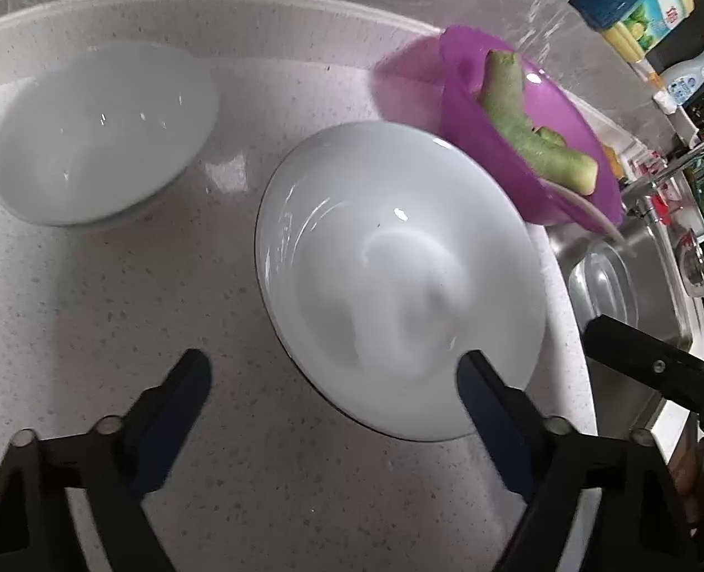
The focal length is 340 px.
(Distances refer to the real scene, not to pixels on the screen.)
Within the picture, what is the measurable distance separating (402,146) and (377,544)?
0.264m

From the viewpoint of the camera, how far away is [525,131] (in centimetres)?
31.7

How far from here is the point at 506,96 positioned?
0.984 ft

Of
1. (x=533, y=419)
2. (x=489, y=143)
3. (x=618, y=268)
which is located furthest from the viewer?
(x=618, y=268)

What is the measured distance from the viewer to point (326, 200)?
0.654 feet

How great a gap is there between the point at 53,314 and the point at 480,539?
0.327 meters

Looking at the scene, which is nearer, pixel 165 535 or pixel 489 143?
pixel 165 535

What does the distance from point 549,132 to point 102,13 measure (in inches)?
20.41

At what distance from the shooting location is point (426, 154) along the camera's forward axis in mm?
222

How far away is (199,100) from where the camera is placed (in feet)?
0.599

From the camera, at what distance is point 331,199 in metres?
0.201

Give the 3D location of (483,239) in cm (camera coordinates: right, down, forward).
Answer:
(9.4, -3.2, 23.3)

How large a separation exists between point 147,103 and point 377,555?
0.330m

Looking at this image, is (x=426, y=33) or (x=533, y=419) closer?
(x=533, y=419)

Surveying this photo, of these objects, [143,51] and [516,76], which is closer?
[143,51]

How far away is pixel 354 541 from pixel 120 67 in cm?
33.4

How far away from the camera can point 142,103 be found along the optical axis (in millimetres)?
172

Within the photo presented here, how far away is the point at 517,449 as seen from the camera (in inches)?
2.83

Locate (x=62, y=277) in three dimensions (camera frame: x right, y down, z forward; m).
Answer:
(-0.173, -0.002, 0.154)

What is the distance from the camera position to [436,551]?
7.23 inches

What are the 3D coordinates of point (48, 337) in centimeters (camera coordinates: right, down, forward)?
(-17.4, 3.4, 14.1)

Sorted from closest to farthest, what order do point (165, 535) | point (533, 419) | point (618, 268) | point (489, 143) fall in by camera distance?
point (533, 419)
point (165, 535)
point (489, 143)
point (618, 268)
